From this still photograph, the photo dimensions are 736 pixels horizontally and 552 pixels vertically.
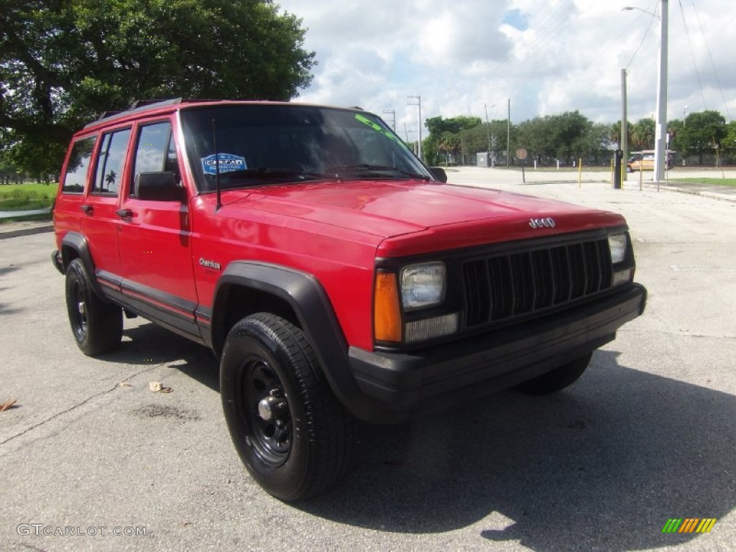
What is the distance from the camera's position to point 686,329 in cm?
530

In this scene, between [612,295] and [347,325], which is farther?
[612,295]

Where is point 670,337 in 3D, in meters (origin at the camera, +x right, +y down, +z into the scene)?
(2.62, 0.53, 5.11)

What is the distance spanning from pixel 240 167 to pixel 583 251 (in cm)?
196

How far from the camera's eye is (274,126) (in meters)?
3.70

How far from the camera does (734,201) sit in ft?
56.0

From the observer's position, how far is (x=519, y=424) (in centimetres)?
354

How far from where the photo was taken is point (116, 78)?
16.5 meters

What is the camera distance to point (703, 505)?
264 centimetres

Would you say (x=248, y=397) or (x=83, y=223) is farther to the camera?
(x=83, y=223)

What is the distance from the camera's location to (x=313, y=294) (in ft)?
8.06

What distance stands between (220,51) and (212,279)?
18467mm

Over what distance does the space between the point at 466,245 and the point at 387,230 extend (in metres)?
0.34

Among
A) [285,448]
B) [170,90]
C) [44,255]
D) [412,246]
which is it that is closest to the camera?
[412,246]

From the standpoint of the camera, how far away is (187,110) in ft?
11.9

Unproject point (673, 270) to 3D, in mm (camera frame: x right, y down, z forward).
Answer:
(4025, -71, 7781)

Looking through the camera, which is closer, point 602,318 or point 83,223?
point 602,318

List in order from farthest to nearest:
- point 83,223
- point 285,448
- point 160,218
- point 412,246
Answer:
point 83,223 > point 160,218 > point 285,448 > point 412,246

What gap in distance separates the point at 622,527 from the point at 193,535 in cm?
184

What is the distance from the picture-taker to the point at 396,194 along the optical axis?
313cm

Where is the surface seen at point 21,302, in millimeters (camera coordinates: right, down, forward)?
(-4320, 336, 7363)

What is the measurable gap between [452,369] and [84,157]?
427 centimetres

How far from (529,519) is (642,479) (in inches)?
27.2
